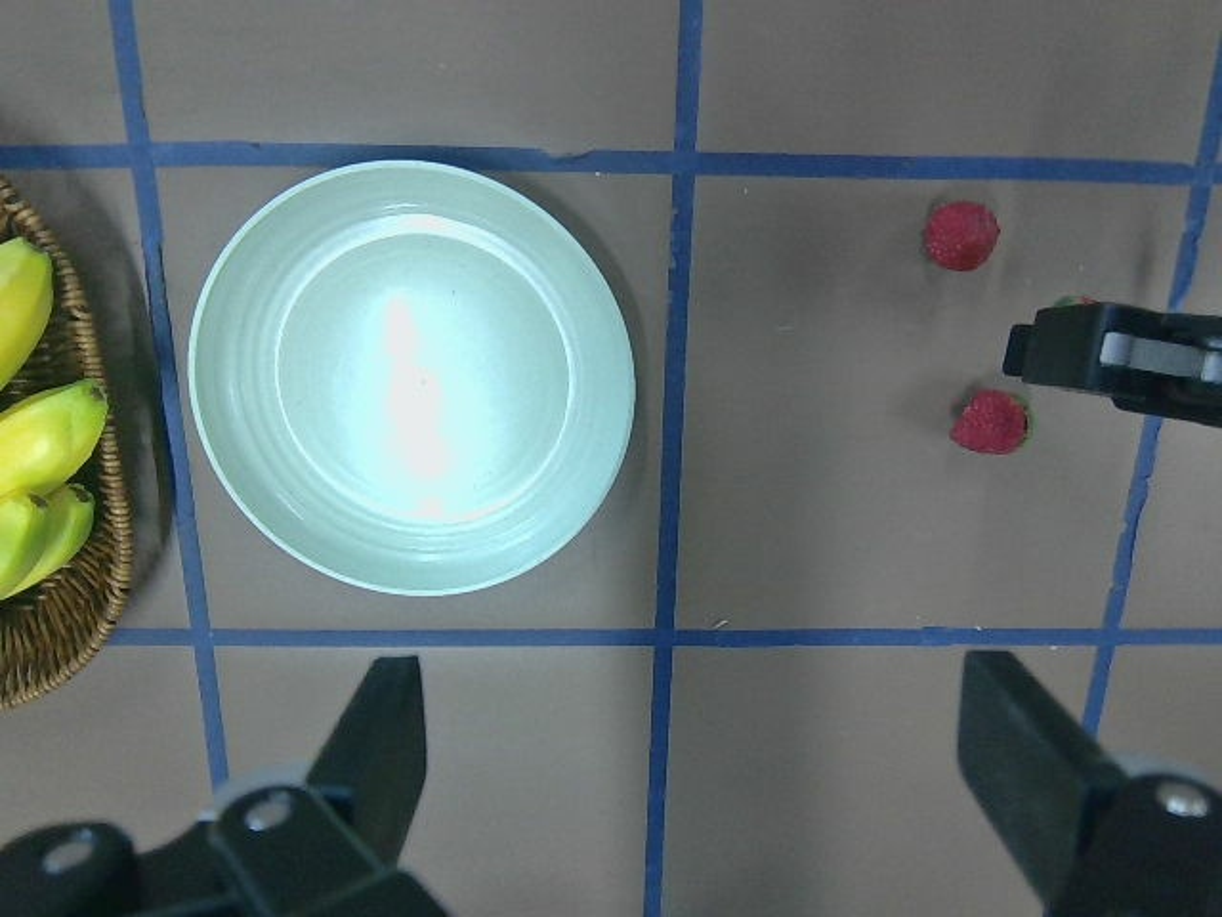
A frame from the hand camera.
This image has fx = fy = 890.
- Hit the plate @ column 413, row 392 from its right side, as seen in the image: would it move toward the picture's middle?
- no
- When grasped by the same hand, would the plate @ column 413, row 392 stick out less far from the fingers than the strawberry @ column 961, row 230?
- no
